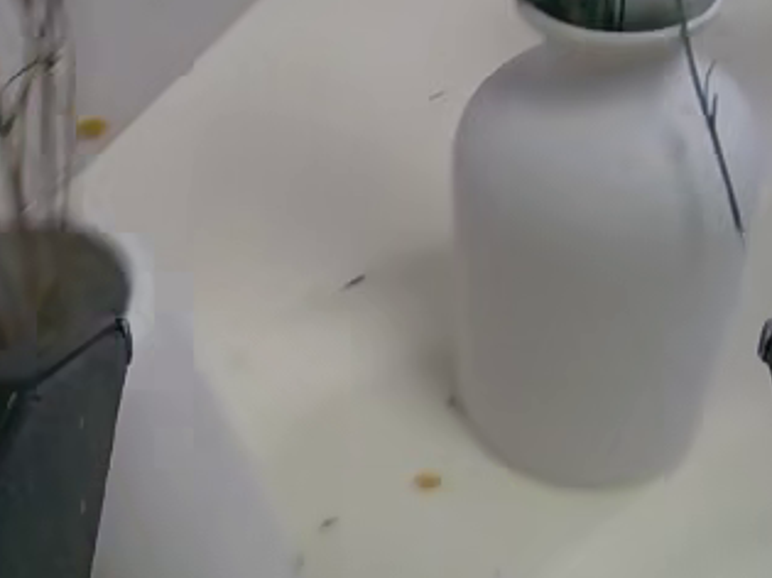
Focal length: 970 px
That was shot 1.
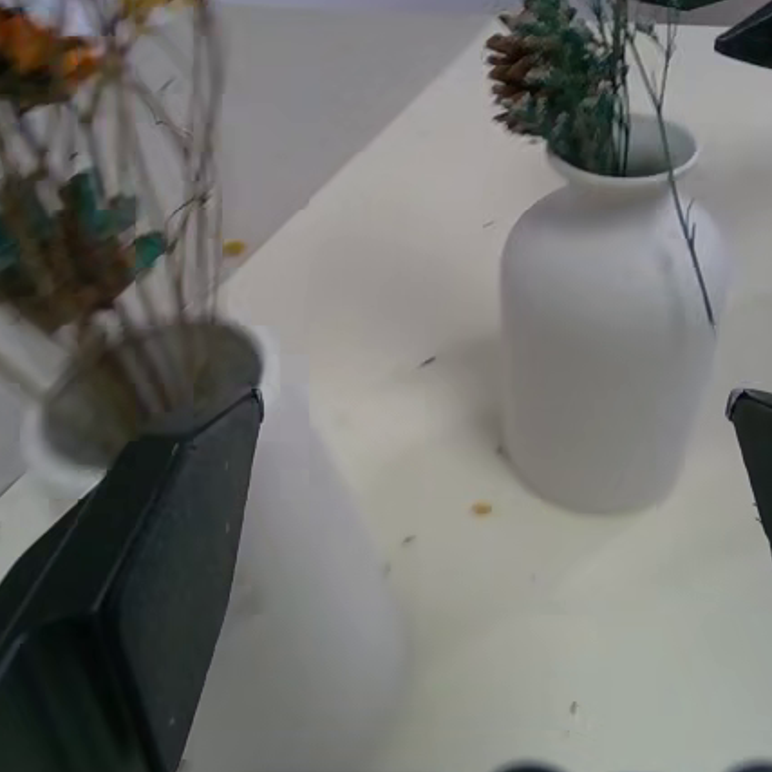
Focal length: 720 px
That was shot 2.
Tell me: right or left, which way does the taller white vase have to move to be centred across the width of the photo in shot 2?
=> Left.
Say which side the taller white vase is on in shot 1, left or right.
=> Right.
